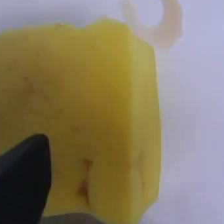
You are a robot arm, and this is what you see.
1. Give the distance from the end effector fingertips to the spill at pixel x=158, y=6. Tell me briefly.
approx 13.0 cm
